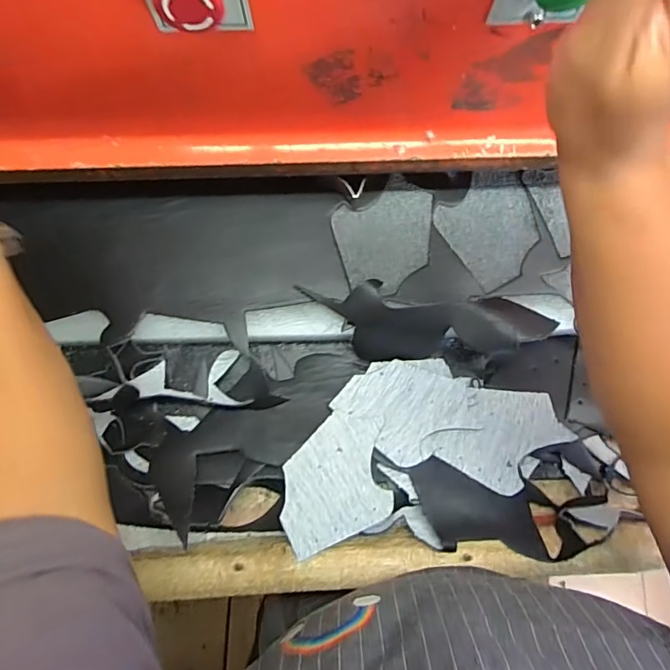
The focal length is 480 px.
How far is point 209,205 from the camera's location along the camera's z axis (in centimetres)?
50.2

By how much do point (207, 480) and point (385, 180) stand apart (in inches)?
13.68

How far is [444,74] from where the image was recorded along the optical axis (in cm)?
36.5

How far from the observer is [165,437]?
47.9 centimetres

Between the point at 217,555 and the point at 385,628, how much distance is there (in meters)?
0.208

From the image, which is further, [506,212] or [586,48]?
[506,212]

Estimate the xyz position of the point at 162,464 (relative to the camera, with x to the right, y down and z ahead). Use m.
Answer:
(-0.166, 0.124, 0.463)

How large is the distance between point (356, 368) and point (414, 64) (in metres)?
0.276

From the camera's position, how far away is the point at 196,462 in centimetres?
46.2

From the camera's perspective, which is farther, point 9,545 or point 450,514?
point 450,514

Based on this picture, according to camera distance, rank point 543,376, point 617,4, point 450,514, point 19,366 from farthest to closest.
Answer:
1. point 543,376
2. point 450,514
3. point 19,366
4. point 617,4

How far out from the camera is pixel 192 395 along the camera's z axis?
46.9 cm

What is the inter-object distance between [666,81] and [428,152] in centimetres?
25.2

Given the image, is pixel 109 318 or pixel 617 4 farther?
pixel 109 318

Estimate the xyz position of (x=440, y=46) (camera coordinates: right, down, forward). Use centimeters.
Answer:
(7.4, -20.2, 33.5)

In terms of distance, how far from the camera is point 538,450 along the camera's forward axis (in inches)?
18.40

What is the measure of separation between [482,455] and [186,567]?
0.941ft

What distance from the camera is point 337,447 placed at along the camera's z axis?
460mm

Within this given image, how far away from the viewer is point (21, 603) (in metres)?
0.241

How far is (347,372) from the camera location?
1.621ft

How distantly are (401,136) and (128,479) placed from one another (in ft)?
1.343

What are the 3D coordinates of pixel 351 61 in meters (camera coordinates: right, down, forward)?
(0.012, -0.198, 0.347)

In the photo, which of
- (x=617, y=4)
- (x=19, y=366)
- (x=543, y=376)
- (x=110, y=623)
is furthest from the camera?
(x=543, y=376)
